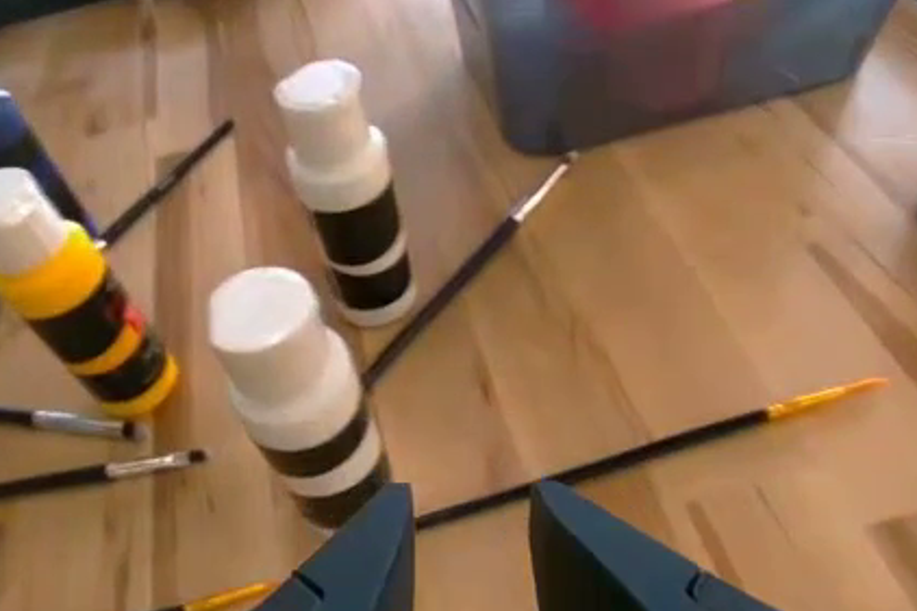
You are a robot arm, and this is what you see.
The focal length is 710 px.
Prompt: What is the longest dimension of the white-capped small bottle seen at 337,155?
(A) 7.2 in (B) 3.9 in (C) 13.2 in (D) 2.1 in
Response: B

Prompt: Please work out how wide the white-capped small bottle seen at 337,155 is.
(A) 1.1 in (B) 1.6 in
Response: A

